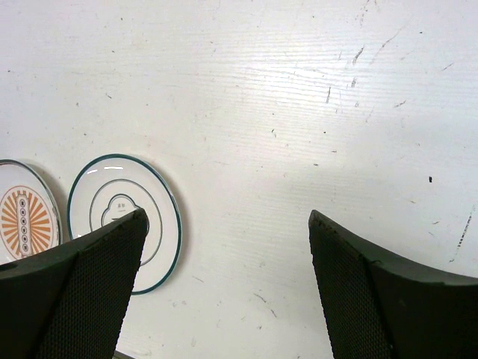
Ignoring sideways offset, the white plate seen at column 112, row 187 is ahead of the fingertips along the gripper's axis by 16.2 cm.
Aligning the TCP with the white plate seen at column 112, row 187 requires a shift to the left.
